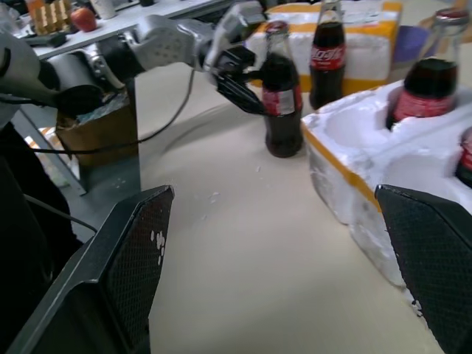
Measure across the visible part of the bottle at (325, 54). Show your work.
Physical size ≈ 4.9 cm
Edges: (311, 53), (345, 56)
Apparent size = √((345 − 311)² + (56 − 53)²) = 34 px
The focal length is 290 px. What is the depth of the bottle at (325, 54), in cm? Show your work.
Depth = focal length × physical size ÷ apparent size = 290 × 4.9 ÷ 34 = 41.8 cm
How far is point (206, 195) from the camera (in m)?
0.404
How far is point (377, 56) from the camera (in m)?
0.449
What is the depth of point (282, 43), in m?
0.341
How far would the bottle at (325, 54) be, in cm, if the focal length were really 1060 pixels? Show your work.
Depth = focal length × physical size ÷ apparent size = 1060 × 4.9 ÷ 34 = 152.8 cm
